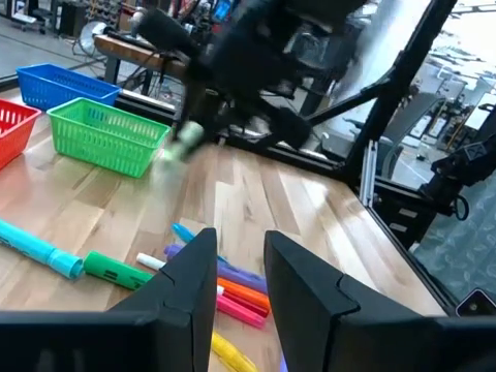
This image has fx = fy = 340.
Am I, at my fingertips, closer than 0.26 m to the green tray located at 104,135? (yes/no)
no

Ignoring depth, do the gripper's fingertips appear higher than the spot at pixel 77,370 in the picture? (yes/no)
yes

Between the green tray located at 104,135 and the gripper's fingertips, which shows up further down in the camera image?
the gripper's fingertips

